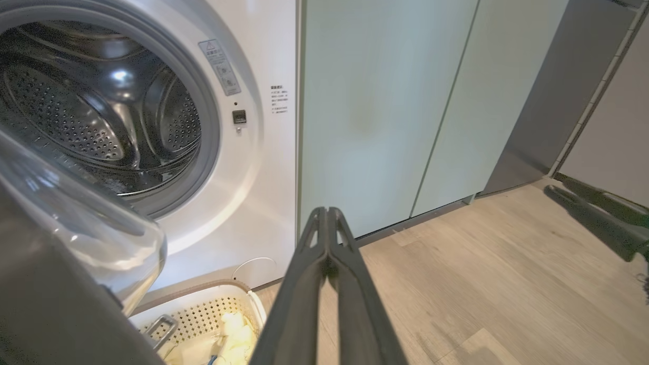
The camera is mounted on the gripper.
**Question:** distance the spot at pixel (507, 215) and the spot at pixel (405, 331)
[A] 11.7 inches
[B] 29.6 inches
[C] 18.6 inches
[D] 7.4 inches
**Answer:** [B] 29.6 inches

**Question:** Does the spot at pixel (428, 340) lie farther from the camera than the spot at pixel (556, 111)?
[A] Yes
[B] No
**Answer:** [B] No

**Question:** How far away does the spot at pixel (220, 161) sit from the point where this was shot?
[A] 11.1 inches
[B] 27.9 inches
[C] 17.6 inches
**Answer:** [C] 17.6 inches

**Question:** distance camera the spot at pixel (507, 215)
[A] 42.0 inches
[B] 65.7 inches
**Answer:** [A] 42.0 inches

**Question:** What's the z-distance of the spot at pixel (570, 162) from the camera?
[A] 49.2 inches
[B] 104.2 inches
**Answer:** [A] 49.2 inches

